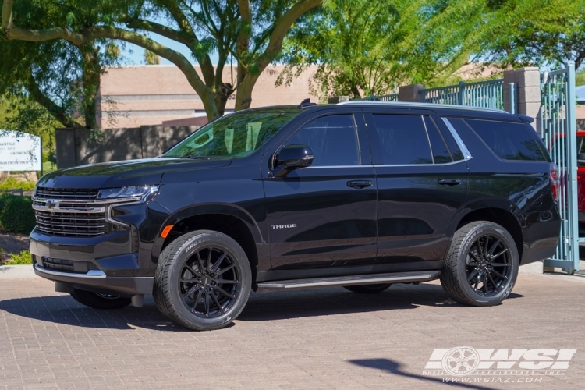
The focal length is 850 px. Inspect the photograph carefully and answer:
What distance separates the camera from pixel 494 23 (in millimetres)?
19516

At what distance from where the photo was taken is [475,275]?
898 centimetres

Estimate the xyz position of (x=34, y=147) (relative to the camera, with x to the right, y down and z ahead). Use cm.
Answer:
(-662, -121, 2186)

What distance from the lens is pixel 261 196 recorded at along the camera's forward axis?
7.70m

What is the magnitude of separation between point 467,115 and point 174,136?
10.3 metres

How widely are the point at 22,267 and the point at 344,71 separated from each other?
998 cm

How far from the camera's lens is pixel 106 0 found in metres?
12.7

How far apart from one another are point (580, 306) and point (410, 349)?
2.95 meters

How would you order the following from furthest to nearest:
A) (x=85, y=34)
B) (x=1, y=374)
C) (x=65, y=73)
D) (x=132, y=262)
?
(x=65, y=73), (x=85, y=34), (x=132, y=262), (x=1, y=374)

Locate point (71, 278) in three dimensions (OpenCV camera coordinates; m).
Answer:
(-1.95, 0.74, 7.50)

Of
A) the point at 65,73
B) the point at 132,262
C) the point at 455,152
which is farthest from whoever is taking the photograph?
the point at 65,73

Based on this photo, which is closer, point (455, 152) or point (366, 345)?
point (366, 345)

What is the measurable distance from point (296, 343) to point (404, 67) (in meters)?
12.6

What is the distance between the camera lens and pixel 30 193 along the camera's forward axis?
35875 mm

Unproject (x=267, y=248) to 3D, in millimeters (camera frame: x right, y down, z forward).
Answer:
(-231, 487, 7762)

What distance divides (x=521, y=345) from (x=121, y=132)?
12.8 m

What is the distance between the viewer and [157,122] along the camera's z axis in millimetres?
55688

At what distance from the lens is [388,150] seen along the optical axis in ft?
28.1

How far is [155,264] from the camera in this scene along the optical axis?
7348mm

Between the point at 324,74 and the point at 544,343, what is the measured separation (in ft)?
54.8

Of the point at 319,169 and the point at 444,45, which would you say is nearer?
the point at 319,169

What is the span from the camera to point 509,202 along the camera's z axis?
30.0 ft
